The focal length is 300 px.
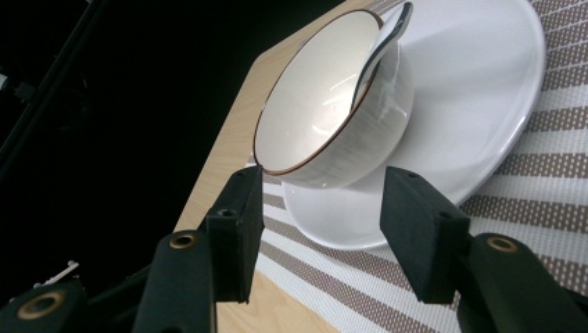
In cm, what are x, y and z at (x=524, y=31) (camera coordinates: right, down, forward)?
(12.0, -7.0, 15.5)

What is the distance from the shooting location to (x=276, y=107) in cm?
23.3

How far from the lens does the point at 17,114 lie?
0.832 meters

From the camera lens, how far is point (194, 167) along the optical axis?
44.60 inches

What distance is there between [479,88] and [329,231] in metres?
0.124

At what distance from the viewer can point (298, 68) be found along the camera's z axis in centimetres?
23.0

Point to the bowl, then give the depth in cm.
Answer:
(326, 113), 23.4 cm

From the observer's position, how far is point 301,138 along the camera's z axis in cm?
23.3

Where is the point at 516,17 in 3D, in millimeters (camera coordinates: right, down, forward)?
(121, -81, 162)

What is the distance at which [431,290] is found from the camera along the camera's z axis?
2.97 inches

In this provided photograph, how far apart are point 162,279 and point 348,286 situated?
0.497 ft

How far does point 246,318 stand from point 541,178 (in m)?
0.234

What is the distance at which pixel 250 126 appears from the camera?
1.492 feet

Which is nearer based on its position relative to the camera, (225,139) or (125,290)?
(125,290)

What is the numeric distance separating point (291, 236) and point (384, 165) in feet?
0.338

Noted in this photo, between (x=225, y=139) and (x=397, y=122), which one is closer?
(x=397, y=122)

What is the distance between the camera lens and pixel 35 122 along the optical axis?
2.758 feet

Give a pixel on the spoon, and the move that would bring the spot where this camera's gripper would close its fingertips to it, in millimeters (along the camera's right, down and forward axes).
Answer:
[384,42], offset (26, -54, 1)

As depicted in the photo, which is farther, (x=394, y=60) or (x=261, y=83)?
(x=261, y=83)
